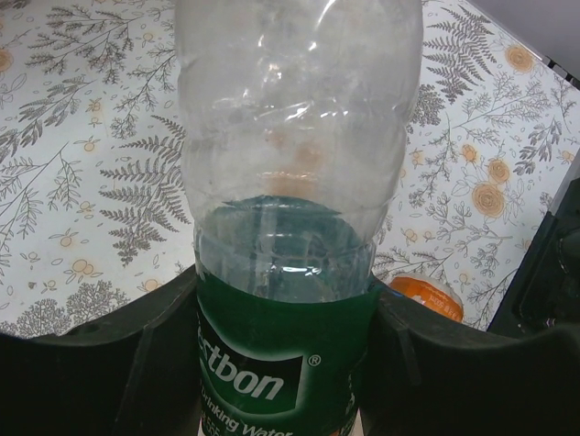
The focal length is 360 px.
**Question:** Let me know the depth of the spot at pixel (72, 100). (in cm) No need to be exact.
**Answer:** 33 cm

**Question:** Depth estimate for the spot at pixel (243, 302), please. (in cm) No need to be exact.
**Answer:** 9 cm

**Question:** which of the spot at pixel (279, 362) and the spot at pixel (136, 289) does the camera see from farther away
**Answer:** the spot at pixel (136, 289)

